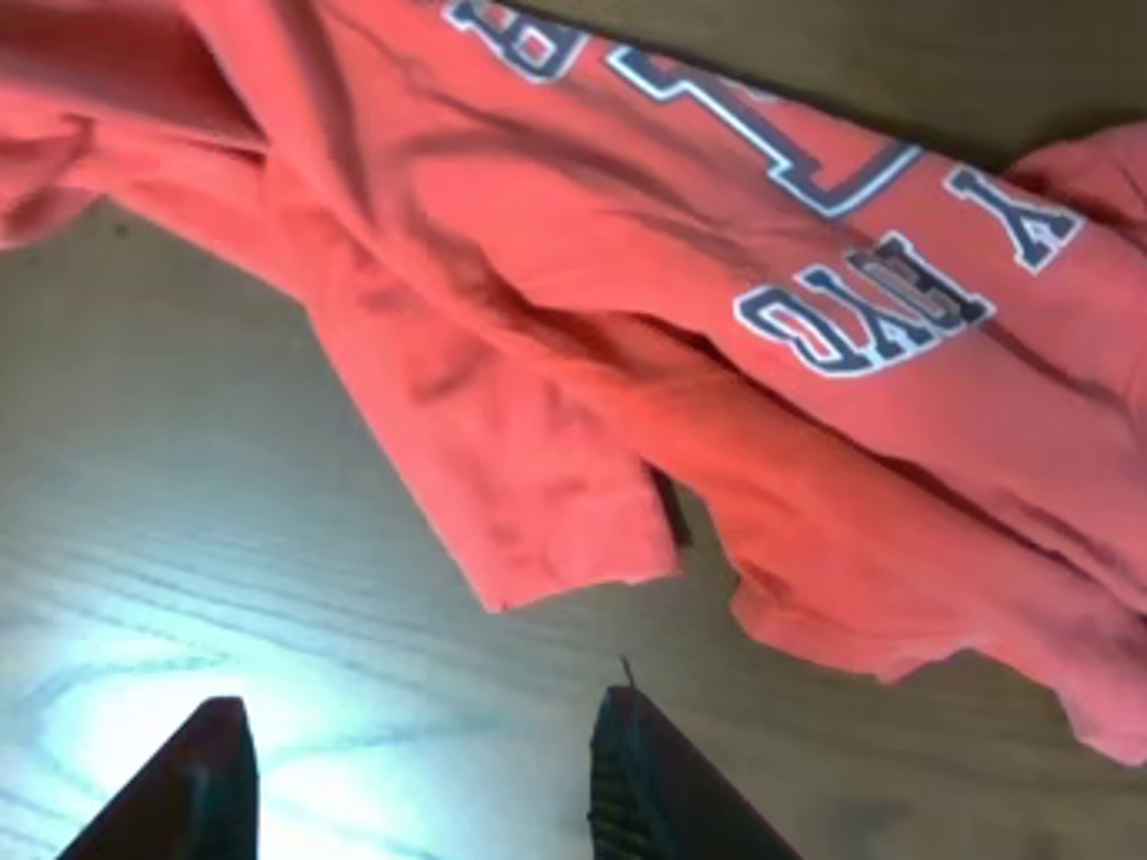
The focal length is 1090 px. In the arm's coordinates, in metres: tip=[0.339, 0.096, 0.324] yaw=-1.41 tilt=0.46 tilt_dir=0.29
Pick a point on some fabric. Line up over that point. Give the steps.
Fabric: at (965, 371)
Going straight down, the gripper lands at: (475, 495)
Offset right in the picture ≈ 0.164 m
Offset up in the picture ≈ 0.045 m
Picture right, in the arm's axes = (cos(yaw), sin(yaw)) = (cos(-1.41), sin(-1.41)) = (0.160, -0.987)
Picture up, in the arm's axes = (-sin(yaw), cos(yaw)) = (0.987, 0.160)
Move = offset right · picture right + offset up · picture up = 0.164 · (0.160, -0.987) + 0.045 · (0.987, 0.160) = (0.071, -0.155) m
Goal = tip + move = (0.339, 0.096) + (0.071, -0.155) = (0.410, -0.059) m
Distance to move = √(0.071² + (-0.155)²) = 0.170 m
Lined up already (within 0.02 m)? 0.170 ≥ 0.02, so no
